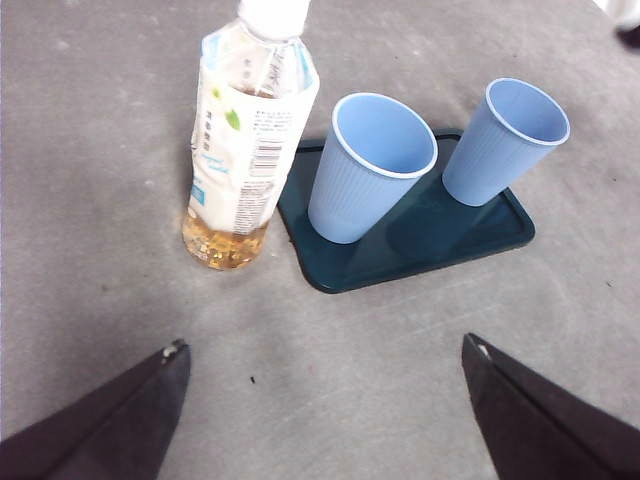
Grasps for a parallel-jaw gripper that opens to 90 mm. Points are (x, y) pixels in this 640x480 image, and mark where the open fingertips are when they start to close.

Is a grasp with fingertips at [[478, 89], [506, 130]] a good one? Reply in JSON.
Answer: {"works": true}

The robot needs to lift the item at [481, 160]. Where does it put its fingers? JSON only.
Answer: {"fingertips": [[474, 99], [550, 158]]}

